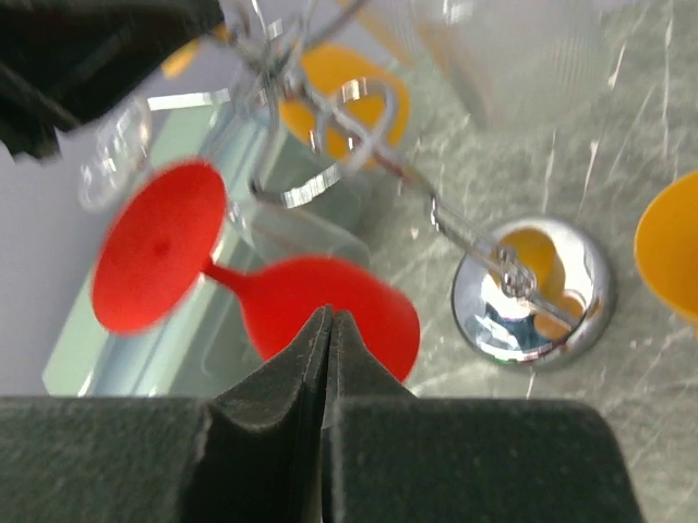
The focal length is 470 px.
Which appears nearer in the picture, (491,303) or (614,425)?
(614,425)

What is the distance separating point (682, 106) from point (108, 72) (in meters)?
0.45

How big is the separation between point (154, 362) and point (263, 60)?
0.39 m

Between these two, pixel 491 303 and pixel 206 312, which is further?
pixel 206 312

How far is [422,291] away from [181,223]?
369 mm

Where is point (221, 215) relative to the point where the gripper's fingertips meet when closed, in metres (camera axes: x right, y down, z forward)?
(-0.042, -0.035, 0.025)

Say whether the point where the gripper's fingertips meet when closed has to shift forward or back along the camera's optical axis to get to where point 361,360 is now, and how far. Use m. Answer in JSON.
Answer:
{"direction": "back", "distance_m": 0.050}

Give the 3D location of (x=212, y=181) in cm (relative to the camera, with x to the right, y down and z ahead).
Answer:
(-5.4, -3.1, 18.5)

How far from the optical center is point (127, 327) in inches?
7.00

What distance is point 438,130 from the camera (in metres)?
0.59

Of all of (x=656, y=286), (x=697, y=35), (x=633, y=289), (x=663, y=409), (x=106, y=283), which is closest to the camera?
(x=106, y=283)

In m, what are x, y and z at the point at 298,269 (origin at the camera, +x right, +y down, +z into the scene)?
(-0.026, 0.004, 0.243)

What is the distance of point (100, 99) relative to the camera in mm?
202

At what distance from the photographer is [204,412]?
0.03 meters

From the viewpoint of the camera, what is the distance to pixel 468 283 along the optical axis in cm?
47.7

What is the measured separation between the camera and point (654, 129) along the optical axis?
415 millimetres

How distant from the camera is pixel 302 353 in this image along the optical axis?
0.10m

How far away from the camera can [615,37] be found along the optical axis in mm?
472

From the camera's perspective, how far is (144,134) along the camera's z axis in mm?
251

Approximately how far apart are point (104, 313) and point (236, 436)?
0.564 ft

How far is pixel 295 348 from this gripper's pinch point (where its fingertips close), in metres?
0.04

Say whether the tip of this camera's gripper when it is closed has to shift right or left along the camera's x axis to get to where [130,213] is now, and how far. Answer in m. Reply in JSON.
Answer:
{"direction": "left", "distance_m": 0.091}

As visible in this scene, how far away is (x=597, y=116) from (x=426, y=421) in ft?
1.67

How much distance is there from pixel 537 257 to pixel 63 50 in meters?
0.38

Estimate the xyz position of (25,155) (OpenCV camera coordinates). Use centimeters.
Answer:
(-13.5, -4.4, 19.6)

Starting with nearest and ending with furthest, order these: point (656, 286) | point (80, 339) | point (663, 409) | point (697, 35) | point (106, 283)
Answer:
point (106, 283)
point (656, 286)
point (663, 409)
point (697, 35)
point (80, 339)
